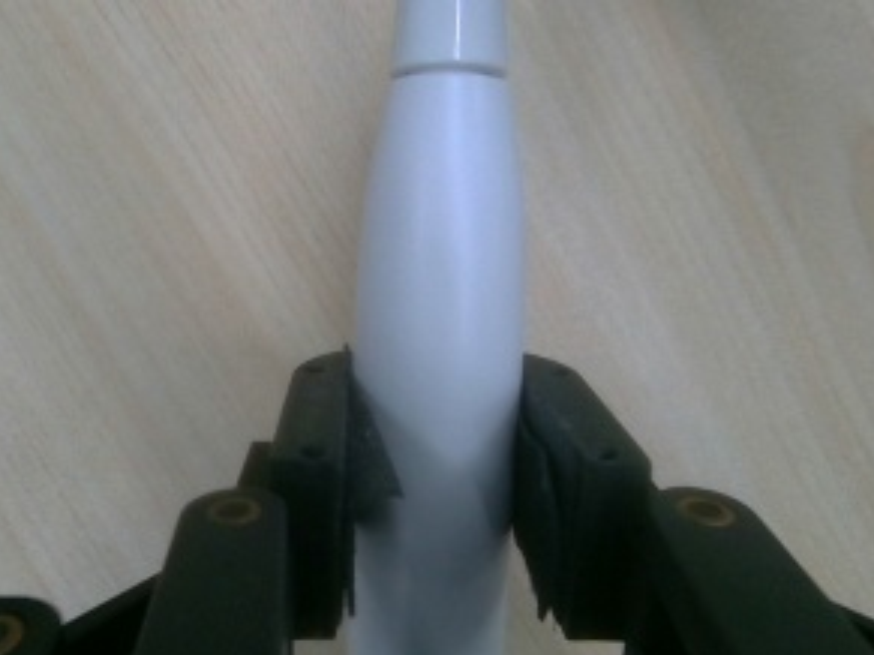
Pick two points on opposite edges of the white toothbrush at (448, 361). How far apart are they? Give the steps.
Actual size ≈ 2.3 cm
Endpoints: (352, 357), (520, 364)
Apparent size = √((520 − 352)² + (364 − 357)²) = 168 px
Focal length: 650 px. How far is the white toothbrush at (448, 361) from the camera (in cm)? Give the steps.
Depth = focal length × actual size ÷ apparent size = 650 × 2.3 ÷ 168 = 8.9 cm
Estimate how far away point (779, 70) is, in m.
0.130
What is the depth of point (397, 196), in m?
0.087
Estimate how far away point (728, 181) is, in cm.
13.1
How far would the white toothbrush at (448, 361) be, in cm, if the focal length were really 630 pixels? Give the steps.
Depth = focal length × actual size ÷ apparent size = 630 × 2.3 ÷ 168 = 8.6 cm
